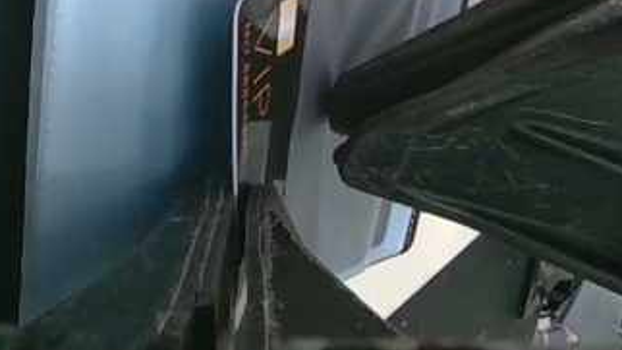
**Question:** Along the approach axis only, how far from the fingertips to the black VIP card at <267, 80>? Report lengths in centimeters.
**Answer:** about 1.7 cm

